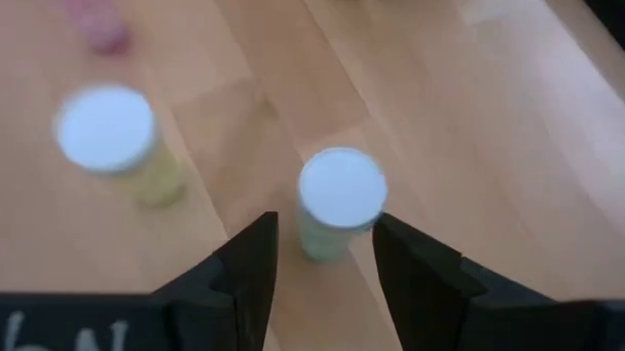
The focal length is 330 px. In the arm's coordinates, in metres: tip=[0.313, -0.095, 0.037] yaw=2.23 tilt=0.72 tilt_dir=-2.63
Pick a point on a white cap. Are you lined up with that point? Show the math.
White cap: at (342, 185)
Going straight down, the gripper lands at: (328, 235)
Offset right in the image ≈ 0.001 m
Offset up in the image ≈ 0.013 m
Image right, in the arm's axes = (cos(yaw), sin(yaw)) = (cos(2.23), sin(2.23)) = (-0.612, 0.790)
Image up, in the arm's axes = (-sin(yaw), cos(yaw)) = (-0.790, -0.612)
Move = offset right × image right + offset up × image up = 0.001 × (-0.612, 0.790) + 0.013 × (-0.790, -0.612) = (-0.011, -0.007) m
New position = tip + move = (0.313, -0.095) + (-0.011, -0.007) = (0.302, -0.102) m
Distance to move = √((-0.011)² + (-0.007)²) = 0.013 m
Lined up (within 0.02 m)? 0.013 < 0.02, so yes
